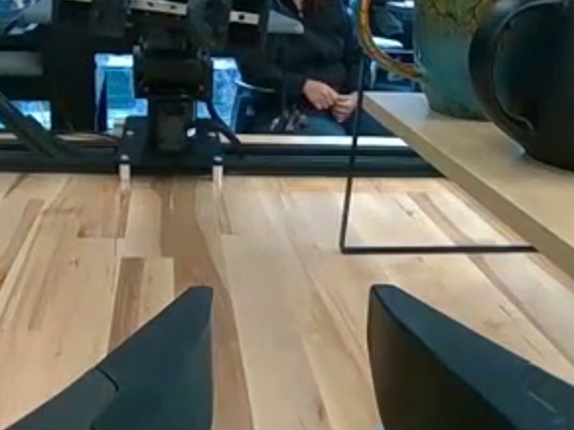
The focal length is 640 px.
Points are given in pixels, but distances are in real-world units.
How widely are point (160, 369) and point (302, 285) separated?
46.6 centimetres

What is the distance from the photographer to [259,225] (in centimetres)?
64.3

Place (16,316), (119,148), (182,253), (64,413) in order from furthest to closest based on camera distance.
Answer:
(119,148) → (182,253) → (16,316) → (64,413)

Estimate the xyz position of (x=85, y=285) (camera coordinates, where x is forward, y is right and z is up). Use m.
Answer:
(0.499, -0.161, -0.056)

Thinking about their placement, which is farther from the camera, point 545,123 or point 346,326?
point 346,326

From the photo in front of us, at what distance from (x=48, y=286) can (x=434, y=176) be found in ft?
1.71

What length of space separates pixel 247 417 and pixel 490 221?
419 millimetres

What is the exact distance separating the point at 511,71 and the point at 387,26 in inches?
128.26

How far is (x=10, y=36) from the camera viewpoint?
3.667ft

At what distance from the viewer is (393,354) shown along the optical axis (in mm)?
93

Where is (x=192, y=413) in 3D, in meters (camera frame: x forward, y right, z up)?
(0.078, -0.012, -0.024)

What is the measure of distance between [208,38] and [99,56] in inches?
22.71

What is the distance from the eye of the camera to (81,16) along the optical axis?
1.772ft

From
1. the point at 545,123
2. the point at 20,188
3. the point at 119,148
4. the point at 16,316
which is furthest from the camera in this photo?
the point at 119,148

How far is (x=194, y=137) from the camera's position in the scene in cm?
78.7

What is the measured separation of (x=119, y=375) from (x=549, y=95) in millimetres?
325

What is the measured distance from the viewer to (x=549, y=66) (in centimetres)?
33.8

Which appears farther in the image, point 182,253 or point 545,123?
point 182,253

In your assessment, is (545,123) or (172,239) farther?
(172,239)

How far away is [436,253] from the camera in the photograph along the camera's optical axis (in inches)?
24.12

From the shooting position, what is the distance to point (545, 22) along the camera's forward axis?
1.082ft

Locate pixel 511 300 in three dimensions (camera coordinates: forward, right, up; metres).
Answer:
(0.537, 0.182, -0.070)

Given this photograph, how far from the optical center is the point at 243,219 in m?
0.65
